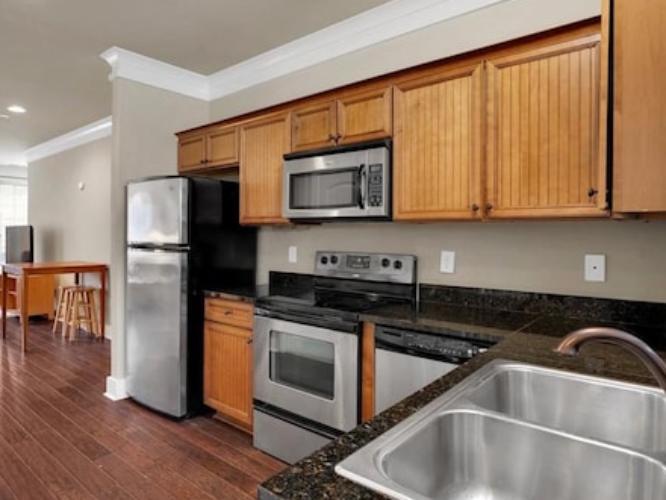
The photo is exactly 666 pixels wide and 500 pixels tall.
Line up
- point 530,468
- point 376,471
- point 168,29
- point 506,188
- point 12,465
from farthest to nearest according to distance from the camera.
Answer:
point 168,29 > point 12,465 > point 506,188 > point 530,468 > point 376,471

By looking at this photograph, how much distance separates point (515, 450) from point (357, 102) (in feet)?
6.43

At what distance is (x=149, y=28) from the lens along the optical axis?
2943 mm

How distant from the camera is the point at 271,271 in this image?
3.41 m

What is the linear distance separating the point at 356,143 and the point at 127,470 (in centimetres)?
215

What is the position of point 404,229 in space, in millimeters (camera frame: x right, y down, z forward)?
(417, -125, 2735)

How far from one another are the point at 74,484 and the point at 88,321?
3614 millimetres

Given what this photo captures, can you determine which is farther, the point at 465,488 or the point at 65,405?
the point at 65,405

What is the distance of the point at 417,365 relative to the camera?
204 cm

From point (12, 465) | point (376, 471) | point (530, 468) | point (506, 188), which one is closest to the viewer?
point (376, 471)

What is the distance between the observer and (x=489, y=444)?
3.39 feet

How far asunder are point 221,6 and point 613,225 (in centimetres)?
240

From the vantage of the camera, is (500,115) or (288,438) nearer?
(500,115)

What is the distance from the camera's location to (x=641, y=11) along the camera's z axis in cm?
149

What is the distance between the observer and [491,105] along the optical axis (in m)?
2.07

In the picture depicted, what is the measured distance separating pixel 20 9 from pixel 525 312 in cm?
338

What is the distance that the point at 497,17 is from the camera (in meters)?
2.42

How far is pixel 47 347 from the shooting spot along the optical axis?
16.3ft

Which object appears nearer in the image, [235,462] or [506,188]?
[506,188]

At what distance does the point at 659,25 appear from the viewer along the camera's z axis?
146cm

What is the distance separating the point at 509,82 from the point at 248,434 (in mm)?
2463

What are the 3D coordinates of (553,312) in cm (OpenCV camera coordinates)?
(102, 29, 223)

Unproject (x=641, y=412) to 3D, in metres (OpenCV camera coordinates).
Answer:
(0.76, 0.40, 1.21)
